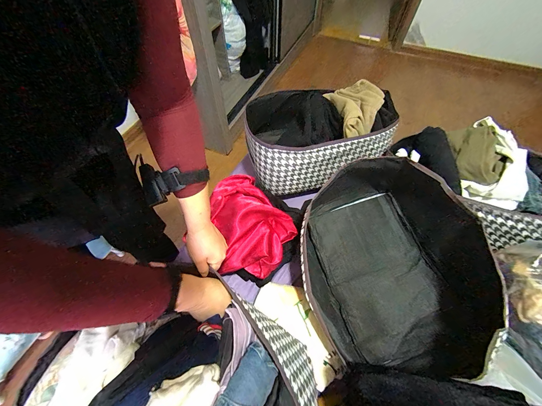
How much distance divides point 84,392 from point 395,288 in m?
0.67

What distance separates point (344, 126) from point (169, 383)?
670 millimetres

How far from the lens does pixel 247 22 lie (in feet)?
5.02

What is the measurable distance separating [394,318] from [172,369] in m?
0.51

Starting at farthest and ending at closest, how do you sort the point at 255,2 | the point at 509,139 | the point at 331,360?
the point at 255,2
the point at 509,139
the point at 331,360

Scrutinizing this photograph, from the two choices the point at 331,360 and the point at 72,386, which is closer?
the point at 72,386

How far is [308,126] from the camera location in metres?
0.77

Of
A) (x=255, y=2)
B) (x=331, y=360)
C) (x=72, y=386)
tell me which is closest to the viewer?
(x=72, y=386)

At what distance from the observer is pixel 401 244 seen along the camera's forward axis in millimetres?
649

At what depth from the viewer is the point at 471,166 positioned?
586 millimetres

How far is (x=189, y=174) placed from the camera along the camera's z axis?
384 mm

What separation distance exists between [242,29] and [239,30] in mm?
26

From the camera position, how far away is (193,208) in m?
0.41

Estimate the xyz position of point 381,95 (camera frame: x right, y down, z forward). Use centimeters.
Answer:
(32.2, -31.6, 68.7)

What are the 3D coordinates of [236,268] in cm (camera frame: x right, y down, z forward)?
(-8.1, 15.6, 55.9)

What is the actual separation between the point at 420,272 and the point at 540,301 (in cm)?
21.2

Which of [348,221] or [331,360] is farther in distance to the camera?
[348,221]

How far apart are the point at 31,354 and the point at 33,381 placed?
77.7 centimetres

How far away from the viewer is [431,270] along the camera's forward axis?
604mm

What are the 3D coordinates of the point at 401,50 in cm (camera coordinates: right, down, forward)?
(119.8, -139.3, 214.5)

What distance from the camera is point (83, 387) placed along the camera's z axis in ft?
1.23

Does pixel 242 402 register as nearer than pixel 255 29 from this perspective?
Yes

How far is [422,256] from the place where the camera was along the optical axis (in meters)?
0.62
